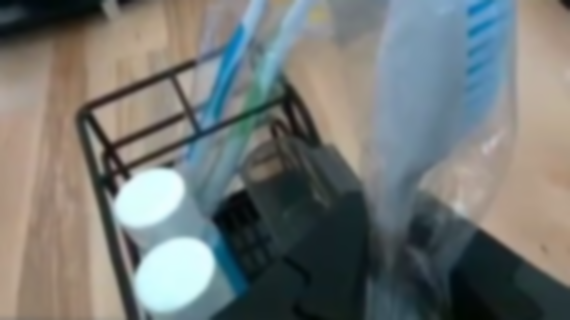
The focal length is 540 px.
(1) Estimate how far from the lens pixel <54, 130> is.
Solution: 14.3 inches
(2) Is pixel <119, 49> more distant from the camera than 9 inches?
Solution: yes
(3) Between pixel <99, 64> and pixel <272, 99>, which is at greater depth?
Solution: pixel <99, 64>
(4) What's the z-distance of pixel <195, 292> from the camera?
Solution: 5.8 inches
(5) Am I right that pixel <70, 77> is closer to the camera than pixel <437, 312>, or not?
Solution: no
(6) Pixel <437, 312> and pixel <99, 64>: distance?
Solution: 14.6 inches
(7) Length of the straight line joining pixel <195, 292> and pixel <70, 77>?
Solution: 11.8 inches
